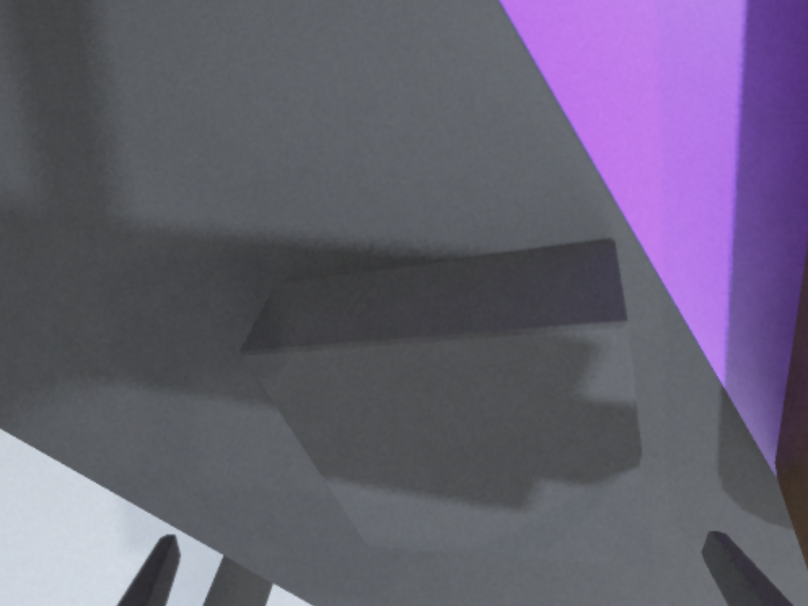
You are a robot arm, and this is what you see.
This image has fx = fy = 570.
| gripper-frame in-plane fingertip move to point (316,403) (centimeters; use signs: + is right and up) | [-2.5, +0.2] |
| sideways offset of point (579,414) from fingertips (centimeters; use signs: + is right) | +3.0 |
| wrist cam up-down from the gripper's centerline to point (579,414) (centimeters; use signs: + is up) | +1.2 |
